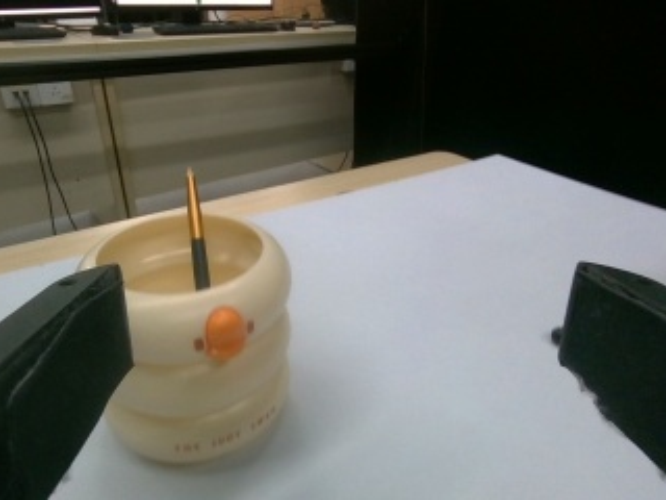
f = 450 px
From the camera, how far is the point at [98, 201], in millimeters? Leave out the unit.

1395

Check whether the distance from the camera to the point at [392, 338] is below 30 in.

yes

